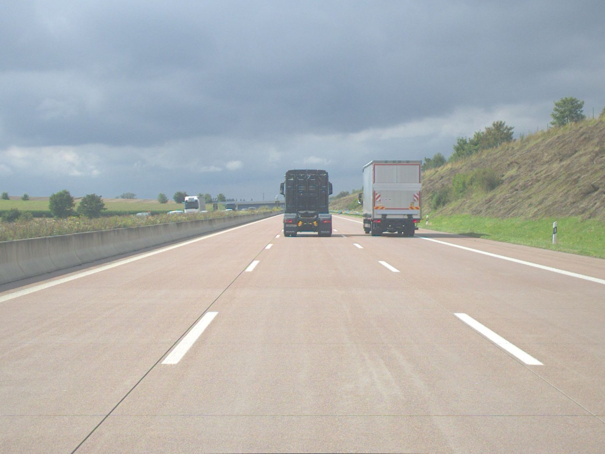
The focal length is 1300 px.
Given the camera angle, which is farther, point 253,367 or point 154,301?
point 154,301

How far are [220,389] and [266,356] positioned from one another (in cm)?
229

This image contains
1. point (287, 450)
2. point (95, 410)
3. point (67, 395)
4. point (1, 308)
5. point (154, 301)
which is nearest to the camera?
point (287, 450)

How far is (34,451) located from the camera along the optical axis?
8.07 meters

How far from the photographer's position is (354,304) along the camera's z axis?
19.8m

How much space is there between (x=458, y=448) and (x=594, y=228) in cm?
5409

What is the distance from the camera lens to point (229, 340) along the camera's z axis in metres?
14.6

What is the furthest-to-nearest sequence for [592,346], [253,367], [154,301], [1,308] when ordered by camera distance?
[154,301] → [1,308] → [592,346] → [253,367]

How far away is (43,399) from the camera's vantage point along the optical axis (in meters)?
10.2

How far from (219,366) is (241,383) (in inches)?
45.1

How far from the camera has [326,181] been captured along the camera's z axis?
70277mm

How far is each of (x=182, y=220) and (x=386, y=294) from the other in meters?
38.6

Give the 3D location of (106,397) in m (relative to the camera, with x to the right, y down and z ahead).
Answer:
(-1.55, 1.35, 10.31)

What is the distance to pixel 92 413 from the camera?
9.57 metres

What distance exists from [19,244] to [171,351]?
13.9m

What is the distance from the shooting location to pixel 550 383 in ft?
36.7

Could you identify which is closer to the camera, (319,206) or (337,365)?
(337,365)

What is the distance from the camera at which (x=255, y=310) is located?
1879 cm

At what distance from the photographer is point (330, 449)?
8.15 metres

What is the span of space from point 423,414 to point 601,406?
1453mm

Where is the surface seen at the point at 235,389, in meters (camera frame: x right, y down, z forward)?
(-0.55, 1.33, 10.70)

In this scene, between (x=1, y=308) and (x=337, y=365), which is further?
(x=1, y=308)

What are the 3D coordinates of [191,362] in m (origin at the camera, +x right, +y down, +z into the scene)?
(-1.09, 1.31, 12.64)
